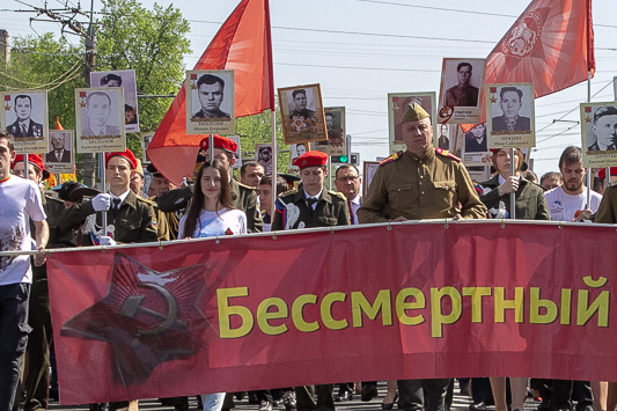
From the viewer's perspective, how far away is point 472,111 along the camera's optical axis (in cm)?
1675

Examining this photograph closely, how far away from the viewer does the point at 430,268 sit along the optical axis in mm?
10152

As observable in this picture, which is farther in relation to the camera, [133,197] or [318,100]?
[318,100]

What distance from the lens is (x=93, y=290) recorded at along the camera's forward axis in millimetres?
10322

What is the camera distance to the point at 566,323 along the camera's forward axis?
33.0 ft

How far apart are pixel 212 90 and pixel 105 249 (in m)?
6.26

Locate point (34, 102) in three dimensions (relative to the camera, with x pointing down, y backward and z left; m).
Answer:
(-1.13, -16.59, 3.01)

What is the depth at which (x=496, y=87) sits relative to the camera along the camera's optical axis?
16.1 m

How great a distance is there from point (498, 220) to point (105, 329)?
279 centimetres

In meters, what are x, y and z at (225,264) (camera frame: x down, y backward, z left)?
(0.41, -10.29, 0.57)

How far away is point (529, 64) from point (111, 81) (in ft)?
17.8

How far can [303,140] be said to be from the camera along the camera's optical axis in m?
17.2

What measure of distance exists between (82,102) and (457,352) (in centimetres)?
787

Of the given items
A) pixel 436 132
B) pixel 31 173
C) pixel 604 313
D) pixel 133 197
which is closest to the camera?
pixel 604 313

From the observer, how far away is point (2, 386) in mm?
10533

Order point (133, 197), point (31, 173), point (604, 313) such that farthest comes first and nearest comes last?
point (31, 173)
point (133, 197)
point (604, 313)

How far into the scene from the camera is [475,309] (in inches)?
398

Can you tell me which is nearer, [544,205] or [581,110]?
[544,205]

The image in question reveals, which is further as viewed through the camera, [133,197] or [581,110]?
[581,110]

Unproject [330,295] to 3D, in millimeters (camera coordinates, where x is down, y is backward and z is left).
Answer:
(618, -10196, -151)

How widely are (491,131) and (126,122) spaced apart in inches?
243

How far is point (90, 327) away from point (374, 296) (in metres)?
1.96

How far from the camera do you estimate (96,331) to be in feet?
33.8
